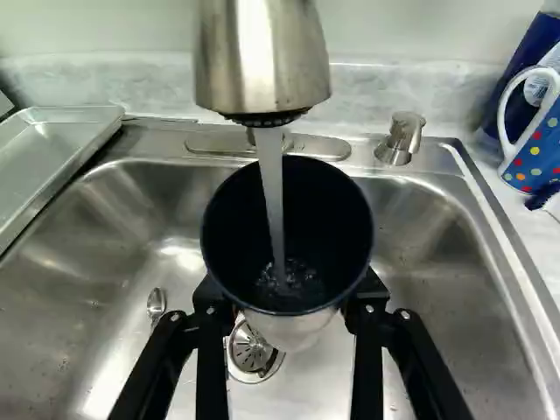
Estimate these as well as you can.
Between the point at [141, 95] and the point at [415, 223], the one closer to the camera is the point at [415, 223].
The estimated depth of the point at [356, 118] from the camera is 36.1 cm.
The estimated depth of the point at [121, 73] from the camera is 34.3 cm.
Depth comparison of the point at [288, 148] and the point at [292, 49]: the farther is the point at [288, 148].
In this image, the depth of the point at [178, 402] is roughly 31.9 cm.
